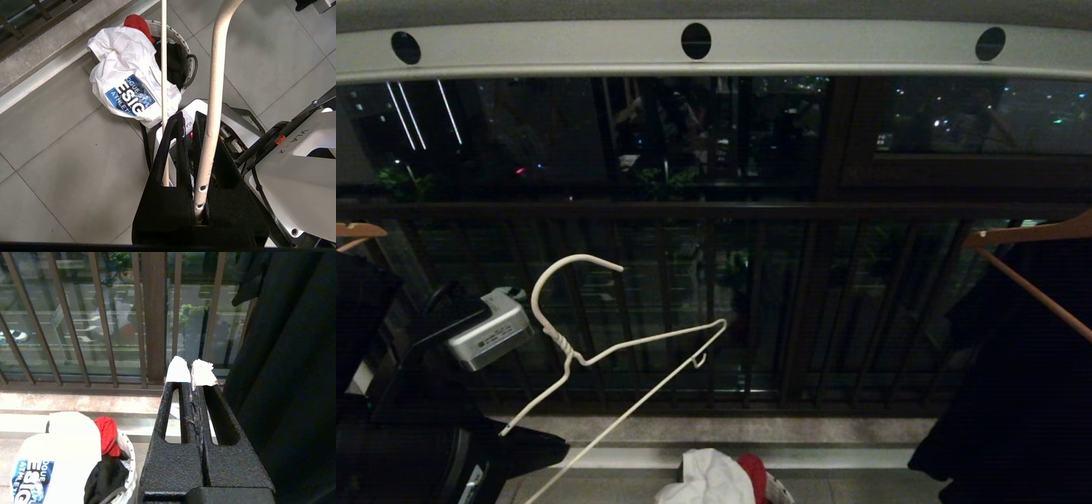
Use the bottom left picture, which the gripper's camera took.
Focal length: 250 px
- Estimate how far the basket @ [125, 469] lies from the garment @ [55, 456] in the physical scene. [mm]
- 241mm or so.
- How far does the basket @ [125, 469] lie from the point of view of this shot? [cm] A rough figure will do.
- Its depth is about 89cm.
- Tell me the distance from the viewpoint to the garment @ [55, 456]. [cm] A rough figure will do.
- Maybe 85cm.
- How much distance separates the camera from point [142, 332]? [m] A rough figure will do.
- It's 0.94m away.
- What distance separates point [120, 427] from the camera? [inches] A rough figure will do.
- It's roughly 48in from the lens.
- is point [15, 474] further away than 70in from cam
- no
